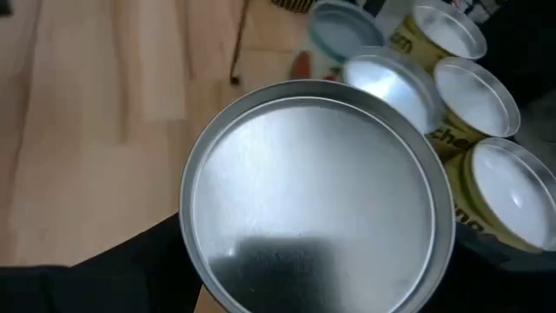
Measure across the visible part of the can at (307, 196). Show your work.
True span: about 7.5 cm
Edge pixels: (180, 196), (451, 196)
Span in the image = 451 - 180 = 271 px
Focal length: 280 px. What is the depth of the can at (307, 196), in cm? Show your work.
Depth = focal length * true span / span in the image = 280 * 7.5 / 271 = 7.7 cm
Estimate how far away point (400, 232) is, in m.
0.078
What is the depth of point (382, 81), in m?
0.177
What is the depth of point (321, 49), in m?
0.202
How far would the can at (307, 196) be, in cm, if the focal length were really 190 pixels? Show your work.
Depth = focal length * true span / span in the image = 190 * 7.5 / 271 = 5.3 cm
